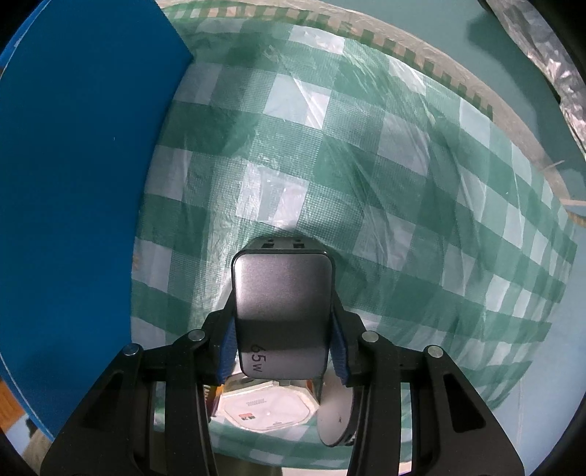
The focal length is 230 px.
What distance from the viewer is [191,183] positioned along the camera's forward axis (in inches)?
4.60

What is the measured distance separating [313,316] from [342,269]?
0.041 metres

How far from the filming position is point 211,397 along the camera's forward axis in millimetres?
127

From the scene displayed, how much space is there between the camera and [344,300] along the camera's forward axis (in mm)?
124

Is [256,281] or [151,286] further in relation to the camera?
[151,286]

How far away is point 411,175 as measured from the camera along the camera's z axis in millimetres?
114

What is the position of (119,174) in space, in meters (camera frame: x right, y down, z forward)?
(-0.084, -0.032, 0.090)

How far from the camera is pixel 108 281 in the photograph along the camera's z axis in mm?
99

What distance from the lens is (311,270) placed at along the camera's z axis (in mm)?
90

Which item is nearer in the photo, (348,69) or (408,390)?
(348,69)

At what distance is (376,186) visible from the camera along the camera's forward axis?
11.5 centimetres

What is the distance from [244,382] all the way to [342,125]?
0.165 metres

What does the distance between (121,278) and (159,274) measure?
2.7 cm

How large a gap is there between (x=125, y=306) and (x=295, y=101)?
167 millimetres

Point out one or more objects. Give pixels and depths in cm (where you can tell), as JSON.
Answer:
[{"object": "green-and-white checked plastic tablecloth", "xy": [366, 164], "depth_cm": 11.4}, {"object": "cardboard box", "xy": [73, 182]}]

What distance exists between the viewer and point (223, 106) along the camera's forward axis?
0.362 feet

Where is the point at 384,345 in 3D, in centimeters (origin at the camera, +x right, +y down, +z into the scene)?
(3.7, 4.0, 7.0)

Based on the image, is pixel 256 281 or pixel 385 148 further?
pixel 385 148
